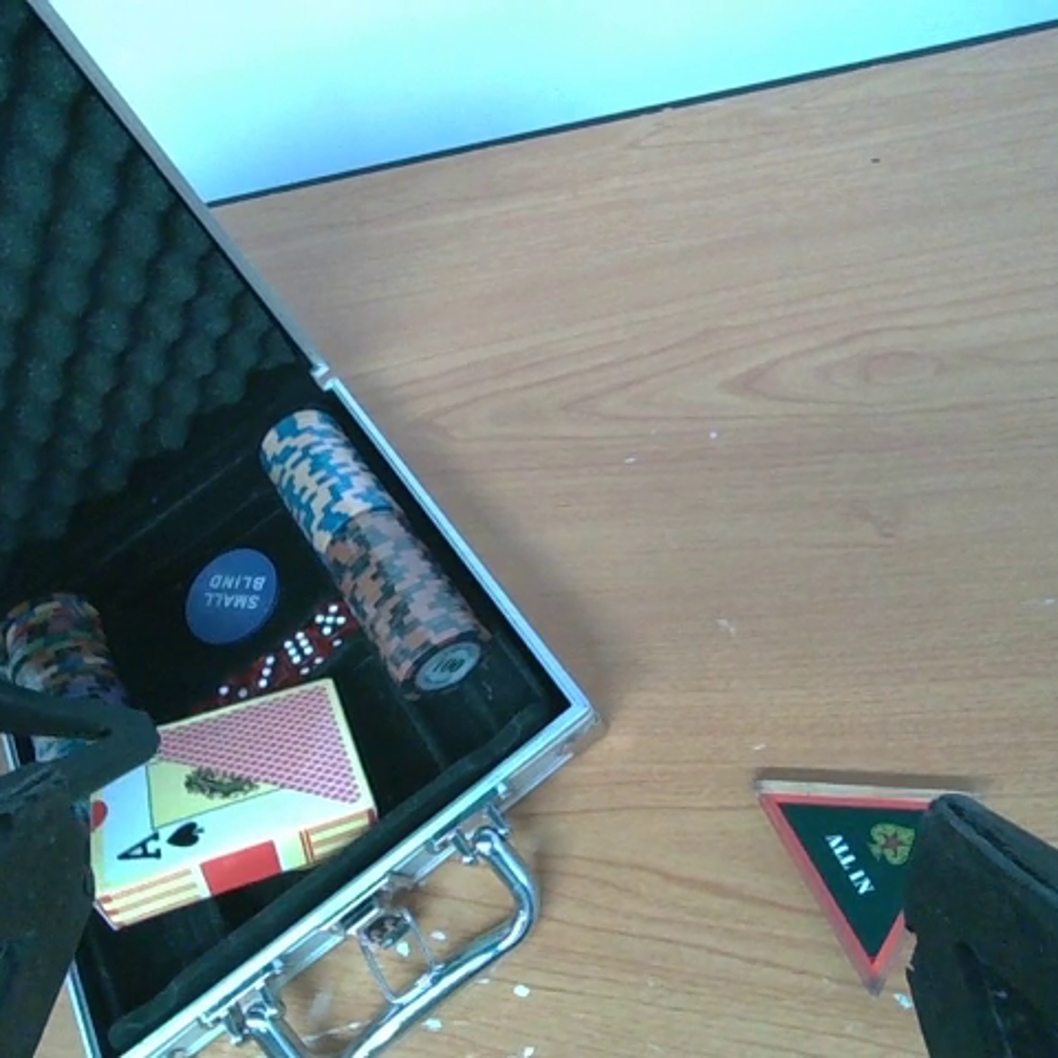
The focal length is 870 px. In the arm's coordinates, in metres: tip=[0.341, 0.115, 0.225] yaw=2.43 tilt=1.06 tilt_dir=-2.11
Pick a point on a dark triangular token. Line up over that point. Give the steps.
Dark triangular token: pixel (847, 832)
Spot straight below the gripper: (712, 967)
Error right in the picture: about 0.047 m
Error up in the picture: about 0.036 m
Picture right, in the arm's axes = (cos(yaw), sin(yaw)) = (cos(2.43), sin(2.43)) = (-0.757, 0.653)
Picture up, in the arm's axes = (-sin(yaw), cos(yaw)) = (-0.653, -0.757)
Move = error right * picture right + error up * picture up = 0.047 * (-0.757, 0.653) + 0.036 * (-0.653, -0.757) = (-0.059, 0.003) m
Goal = tip + move = (0.341, 0.115) + (-0.059, 0.003) = (0.282, 0.118) m
Distance to move = sqrt((-0.059)^2 + 0.003^2) = 0.059 m
Lined up already (within 0.02 m)? 0.059 >= 0.02, so no
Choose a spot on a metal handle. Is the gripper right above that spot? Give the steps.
Metal handle: pixel (263, 1023)
Spot straight below the gripper: (712, 967)
Error right in the picture: about -0.142 m
Error up in the picture: about -0.016 m
Picture right, in the arm's axes = (cos(yaw), sin(yaw)) = (cos(2.43), sin(2.43)) = (-0.757, 0.653)
Picture up, in the arm's axes = (-sin(yaw), cos(yaw)) = (-0.653, -0.757)
Move = error right * picture right + error up * picture up = -0.142 * (-0.757, 0.653) + (-0.016) * (-0.653, -0.757) = (0.118, -0.081) m
Goal = tip + move = (0.341, 0.115) + (0.118, -0.081) = (0.459, 0.034) m
Distance to move = sqrt(0.118^2 + (-0.081)^2) = 0.143 m
Lined up (within 0.02 m)? 0.143 >= 0.02, so no
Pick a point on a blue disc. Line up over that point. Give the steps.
Blue disc: pixel (234, 594)
Spot straight below the gripper: (712, 967)
Error right in the picture: about -0.191 m
Error up in the picture: about 0.154 m
Picture right, in the arm's axes = (cos(yaw), sin(yaw)) = (cos(2.43), sin(2.43)) = (-0.757, 0.653)
Picture up, in the arm's axes = (-sin(yaw), cos(yaw)) = (-0.653, -0.757)
Move = error right * picture right + error up * picture up = -0.191 * (-0.757, 0.653) + 0.154 * (-0.653, -0.757) = (0.044, -0.241) m
Goal = tip + move = (0.341, 0.115) + (0.044, -0.241) = (0.385, -0.126) m
Distance to move = sqrt(0.044^2 + (-0.241)^2) = 0.245 m
Lined up already (within 0.02 m)? 0.245 >= 0.02, so no
